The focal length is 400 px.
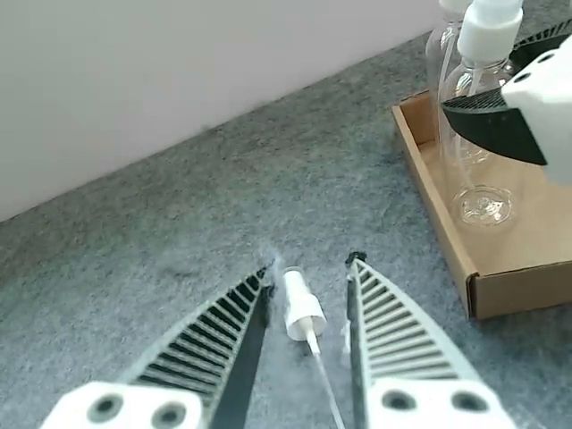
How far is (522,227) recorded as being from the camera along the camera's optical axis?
0.760ft

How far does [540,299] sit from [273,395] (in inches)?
5.58

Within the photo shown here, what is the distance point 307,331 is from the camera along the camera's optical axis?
0.221 meters

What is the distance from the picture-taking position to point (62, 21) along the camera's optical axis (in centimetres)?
34.6

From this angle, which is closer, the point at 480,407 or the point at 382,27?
the point at 480,407

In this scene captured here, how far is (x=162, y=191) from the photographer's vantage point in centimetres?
38.4

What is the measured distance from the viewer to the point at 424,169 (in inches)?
9.28

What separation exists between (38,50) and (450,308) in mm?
389

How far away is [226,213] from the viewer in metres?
0.331

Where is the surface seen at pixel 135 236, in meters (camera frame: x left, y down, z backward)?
(0.131, 0.020, -0.352)

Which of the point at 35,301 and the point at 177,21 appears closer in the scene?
the point at 35,301

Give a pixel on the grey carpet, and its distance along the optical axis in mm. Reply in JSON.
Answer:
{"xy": [178, 214], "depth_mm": 352}

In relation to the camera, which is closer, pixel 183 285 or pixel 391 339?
pixel 391 339

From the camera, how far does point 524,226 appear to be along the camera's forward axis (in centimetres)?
23.2

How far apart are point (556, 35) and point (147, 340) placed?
0.281 meters

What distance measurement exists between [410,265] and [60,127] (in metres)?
0.360

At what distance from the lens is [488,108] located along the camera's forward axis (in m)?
0.142

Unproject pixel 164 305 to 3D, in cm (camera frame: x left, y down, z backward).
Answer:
(8.6, 6.5, -28.7)
